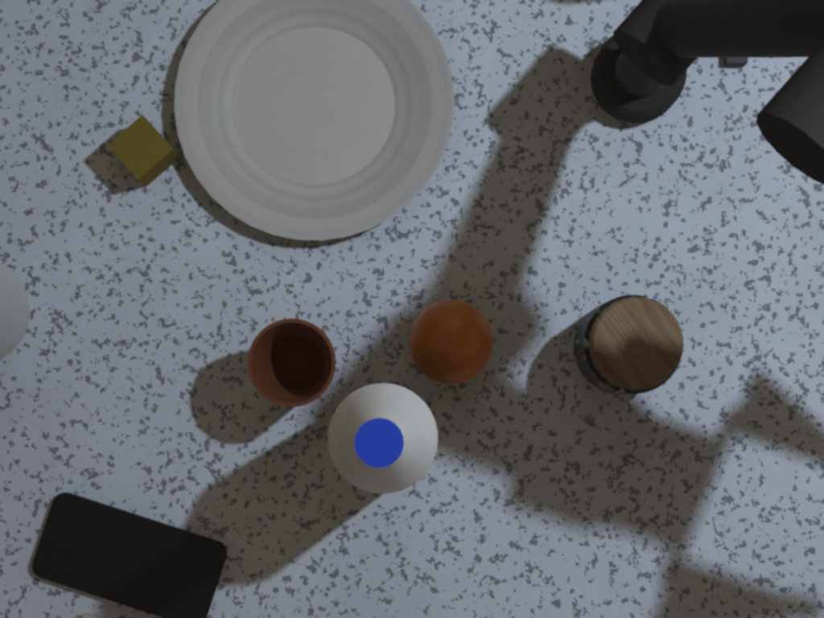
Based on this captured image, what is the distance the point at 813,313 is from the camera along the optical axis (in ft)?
3.867

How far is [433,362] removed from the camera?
1.120m

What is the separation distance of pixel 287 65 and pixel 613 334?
35.4cm

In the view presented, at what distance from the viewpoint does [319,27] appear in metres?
1.190

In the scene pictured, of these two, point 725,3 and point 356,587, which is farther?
point 356,587

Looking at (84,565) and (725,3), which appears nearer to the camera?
(725,3)

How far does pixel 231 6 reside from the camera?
1177 millimetres

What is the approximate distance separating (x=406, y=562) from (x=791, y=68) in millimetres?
518

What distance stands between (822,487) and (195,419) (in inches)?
20.29

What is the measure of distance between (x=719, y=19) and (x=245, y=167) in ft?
1.425

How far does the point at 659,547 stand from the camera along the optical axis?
3.825ft

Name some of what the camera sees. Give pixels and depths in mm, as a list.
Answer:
- jar [628, 345]: 1080 mm
- plate [314, 112]: 1185 mm

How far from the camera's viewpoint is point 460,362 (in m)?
1.117

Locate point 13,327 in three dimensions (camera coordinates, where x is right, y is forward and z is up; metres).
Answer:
(-0.317, 1.138, -0.015)

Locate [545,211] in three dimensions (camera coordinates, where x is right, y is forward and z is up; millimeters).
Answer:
(111, 1184, 81)

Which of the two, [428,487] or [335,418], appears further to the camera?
[428,487]

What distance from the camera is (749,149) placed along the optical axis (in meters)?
1.187

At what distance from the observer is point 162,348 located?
117.7cm
